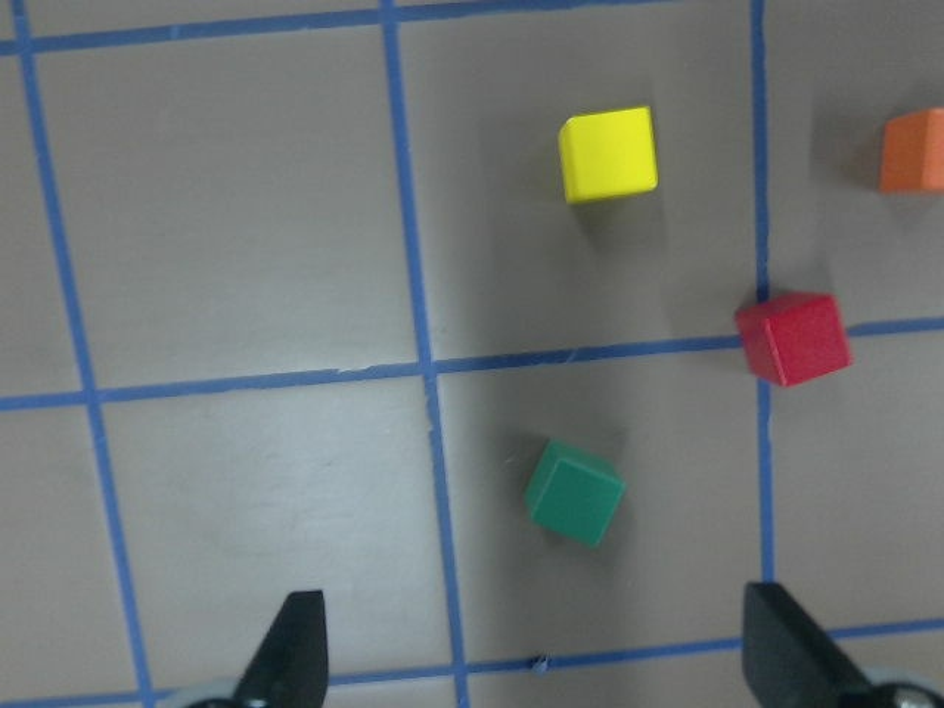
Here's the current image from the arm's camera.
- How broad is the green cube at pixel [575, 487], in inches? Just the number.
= 2.4
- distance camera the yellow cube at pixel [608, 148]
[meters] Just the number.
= 0.417
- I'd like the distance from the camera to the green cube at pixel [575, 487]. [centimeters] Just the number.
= 45.0
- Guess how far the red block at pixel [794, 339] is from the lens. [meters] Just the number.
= 0.440
